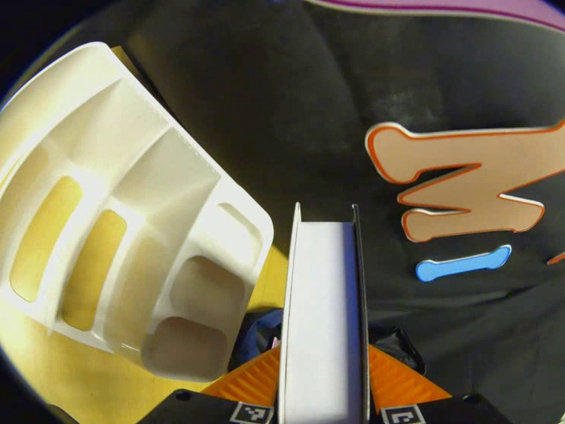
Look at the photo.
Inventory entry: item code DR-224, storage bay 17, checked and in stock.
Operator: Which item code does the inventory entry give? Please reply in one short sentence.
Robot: The item code is DR-224.
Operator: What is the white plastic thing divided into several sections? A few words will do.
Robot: A compartmented organizer tray
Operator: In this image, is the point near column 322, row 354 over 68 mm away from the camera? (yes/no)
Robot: yes
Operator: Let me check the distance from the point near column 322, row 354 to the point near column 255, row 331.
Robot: approx. 383 mm
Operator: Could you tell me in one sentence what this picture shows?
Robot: A gripper with orange fingers holds a long white item with raised sides, with a white compartmented organizer on a yellowish surface to the left and a black surface with colourful raised shapes to the right.
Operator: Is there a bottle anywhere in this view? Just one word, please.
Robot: No
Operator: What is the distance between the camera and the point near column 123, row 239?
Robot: approx. 299 mm
